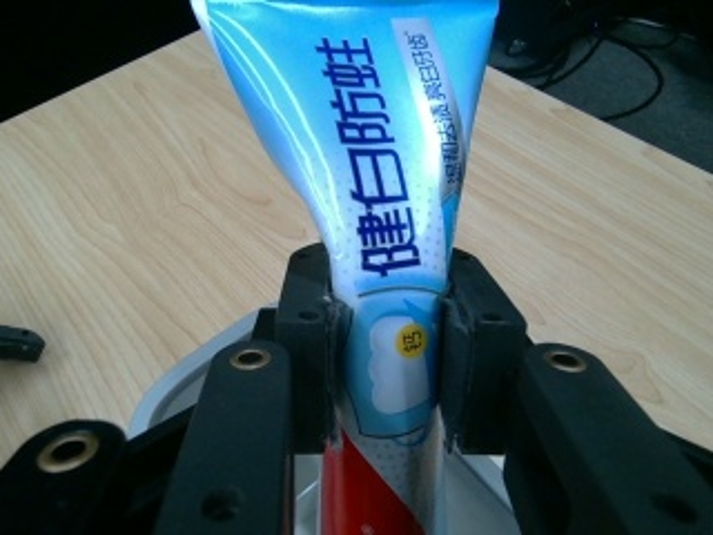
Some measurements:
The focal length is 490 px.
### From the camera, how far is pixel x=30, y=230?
33.1 cm

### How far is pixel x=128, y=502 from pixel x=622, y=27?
200.8 cm

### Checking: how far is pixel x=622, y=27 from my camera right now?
164.1 cm

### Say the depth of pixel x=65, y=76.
57.7 cm

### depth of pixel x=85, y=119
40.2 cm

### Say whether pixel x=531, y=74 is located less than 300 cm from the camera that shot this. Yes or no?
yes

